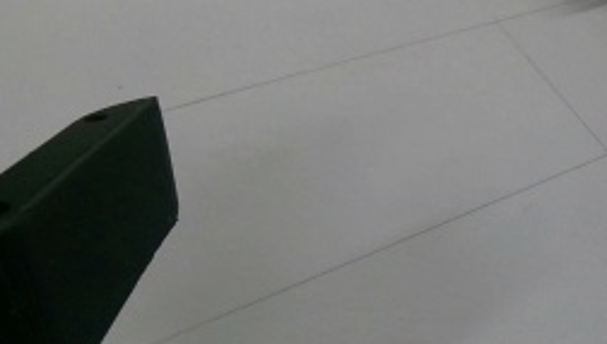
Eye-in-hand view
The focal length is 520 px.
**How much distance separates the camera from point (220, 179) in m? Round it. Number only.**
0.21

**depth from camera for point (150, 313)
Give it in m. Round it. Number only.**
0.18

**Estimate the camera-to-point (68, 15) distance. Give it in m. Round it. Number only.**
0.26

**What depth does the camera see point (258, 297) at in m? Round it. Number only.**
0.18

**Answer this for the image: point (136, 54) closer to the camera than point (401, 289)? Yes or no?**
No.

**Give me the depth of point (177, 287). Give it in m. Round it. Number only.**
0.19

